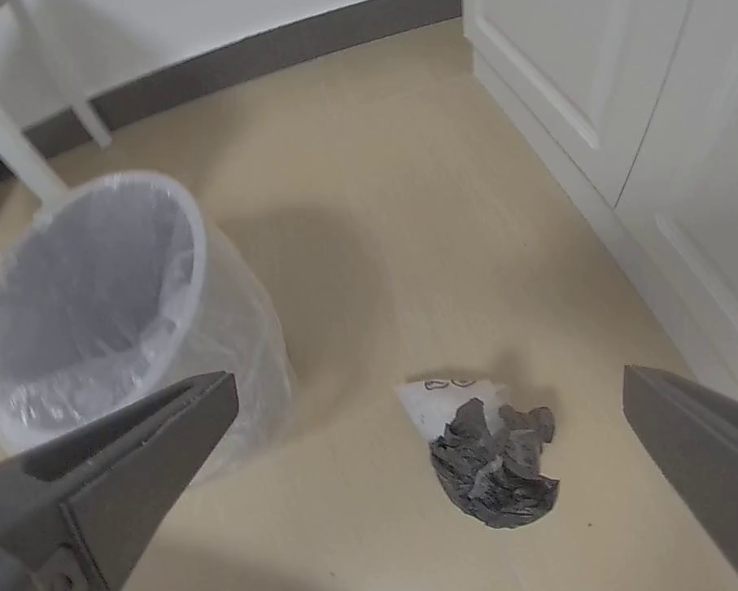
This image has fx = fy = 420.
the point at column 306, row 148 depth value (inches)	25.8
direct distance the point at column 707, row 42–the point at column 255, row 93 (inches)	29.9
distance from camera to the point at column 364, row 254 (inches)	21.7
depth to the point at column 602, row 94 (inches)	12.9
the point at column 707, row 42 depth from viewpoint (inches)	7.4
the point at column 283, row 449 distance from lens (inches)	18.5
estimated depth of the point at column 300, row 69 (inches)	29.9
distance from camera to the point at column 255, row 93 (inches)	29.5
